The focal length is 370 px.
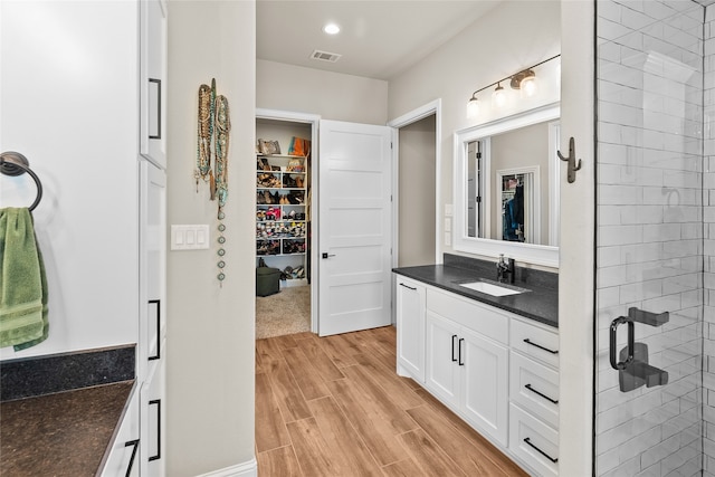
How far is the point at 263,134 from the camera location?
6.00 meters

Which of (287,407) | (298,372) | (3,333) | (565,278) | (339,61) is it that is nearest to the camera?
(3,333)

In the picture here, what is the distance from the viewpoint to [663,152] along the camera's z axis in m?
1.20

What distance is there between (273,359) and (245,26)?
8.66 feet

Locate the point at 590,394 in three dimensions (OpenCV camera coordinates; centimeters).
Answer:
(71, 48, 112)

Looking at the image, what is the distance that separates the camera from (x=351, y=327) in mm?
3971

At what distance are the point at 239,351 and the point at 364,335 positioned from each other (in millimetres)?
2348

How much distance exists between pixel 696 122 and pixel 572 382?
100 cm

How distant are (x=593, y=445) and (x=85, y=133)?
1.69 metres

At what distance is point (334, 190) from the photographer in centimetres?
380

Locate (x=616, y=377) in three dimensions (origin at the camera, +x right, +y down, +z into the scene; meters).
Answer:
(0.81, 0.44, 1.15)

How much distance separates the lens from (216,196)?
5.30 feet

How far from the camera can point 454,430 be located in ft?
7.20

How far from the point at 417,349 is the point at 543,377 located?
43.0 inches

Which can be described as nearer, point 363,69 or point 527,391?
point 527,391

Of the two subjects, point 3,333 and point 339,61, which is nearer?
point 3,333

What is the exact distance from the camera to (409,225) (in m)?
4.29

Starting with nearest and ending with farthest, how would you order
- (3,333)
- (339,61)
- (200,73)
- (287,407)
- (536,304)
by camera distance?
1. (3,333)
2. (200,73)
3. (536,304)
4. (287,407)
5. (339,61)

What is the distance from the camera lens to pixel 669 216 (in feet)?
4.05

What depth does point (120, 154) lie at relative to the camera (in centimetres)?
97

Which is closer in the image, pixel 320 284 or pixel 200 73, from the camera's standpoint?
pixel 200 73

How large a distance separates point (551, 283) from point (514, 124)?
43.0 inches

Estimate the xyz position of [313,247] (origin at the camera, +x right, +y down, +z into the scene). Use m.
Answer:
(-0.47, 0.10, 3.89)
